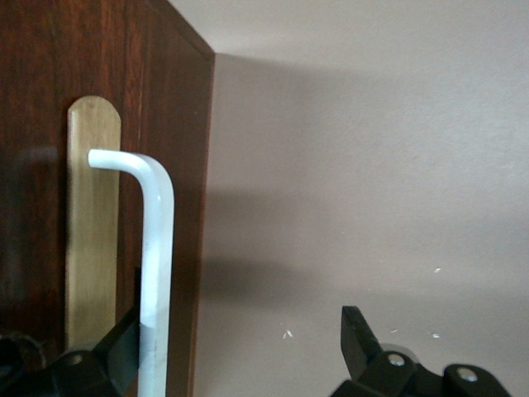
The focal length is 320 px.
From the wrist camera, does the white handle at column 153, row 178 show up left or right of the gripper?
left

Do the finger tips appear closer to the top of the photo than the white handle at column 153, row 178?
no

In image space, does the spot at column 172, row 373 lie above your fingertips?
no

